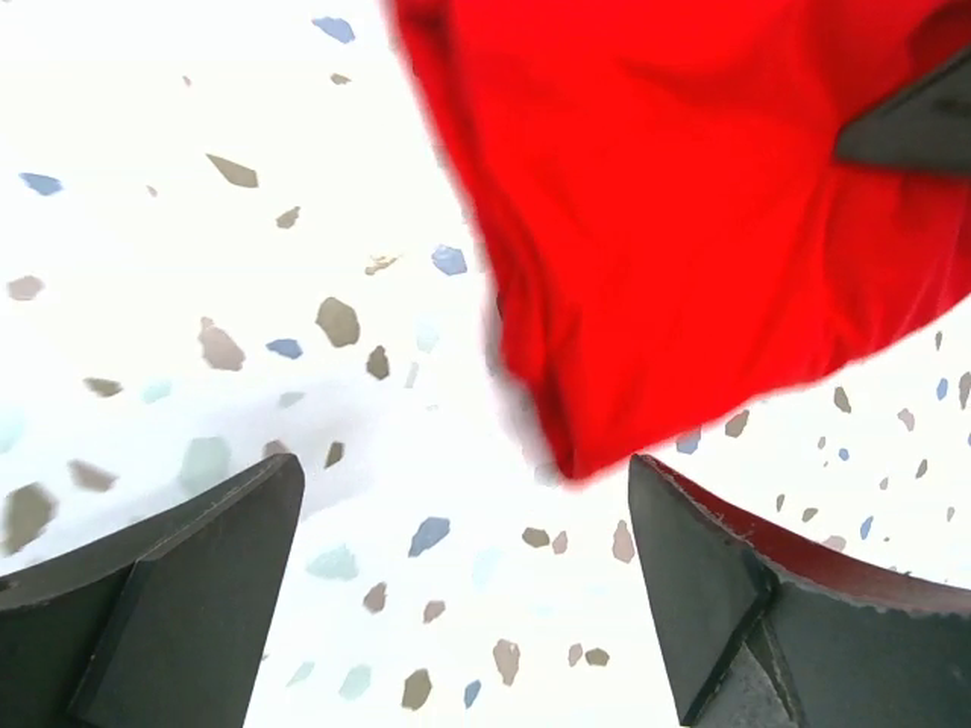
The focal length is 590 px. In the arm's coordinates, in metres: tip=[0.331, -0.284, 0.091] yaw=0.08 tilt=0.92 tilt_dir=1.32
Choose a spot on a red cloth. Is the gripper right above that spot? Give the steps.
Red cloth: at (692, 264)
Where the gripper would land: (385, 435)
Gap right in the image: about 0.126 m
Gap up in the image: about 0.070 m
Image right, in the arm's axes = (cos(yaw), sin(yaw)) = (cos(0.08), sin(0.08)) = (0.997, 0.080)
Image up, in the arm's axes = (-sin(yaw), cos(yaw)) = (-0.080, 0.997)
Move = gap right * image right + gap up * image up = 0.126 * (0.997, 0.080) + 0.070 * (-0.080, 0.997) = (0.120, 0.080) m
Target = tip + move = (0.331, -0.284) + (0.120, 0.080) = (0.451, -0.204) m
Distance to move = sqrt(0.120^2 + 0.080^2) = 0.144 m
Lined up (within 0.02 m)? 0.144 >= 0.02, so no
